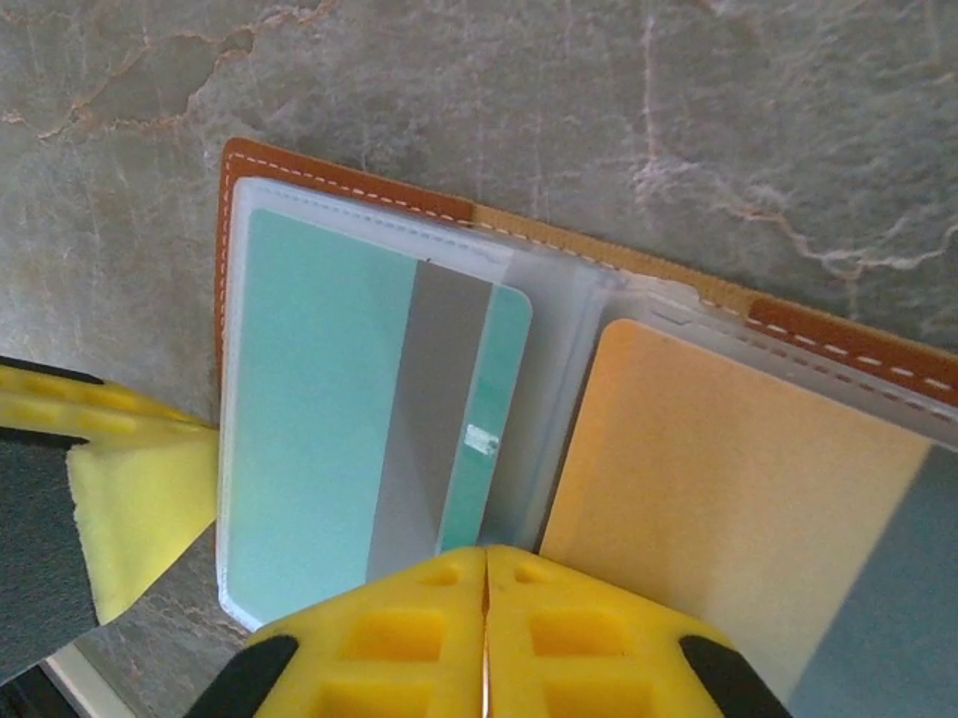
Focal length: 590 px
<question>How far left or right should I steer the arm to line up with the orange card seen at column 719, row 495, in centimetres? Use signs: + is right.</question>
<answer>2.8</answer>
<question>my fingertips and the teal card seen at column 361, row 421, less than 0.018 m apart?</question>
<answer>no</answer>
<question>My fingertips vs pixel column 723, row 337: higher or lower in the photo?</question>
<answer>lower</answer>
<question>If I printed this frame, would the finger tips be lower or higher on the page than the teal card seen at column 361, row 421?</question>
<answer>lower</answer>
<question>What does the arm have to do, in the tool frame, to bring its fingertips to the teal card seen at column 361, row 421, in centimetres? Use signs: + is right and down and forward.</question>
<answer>[-2.1, -2.0, 1.3]</answer>
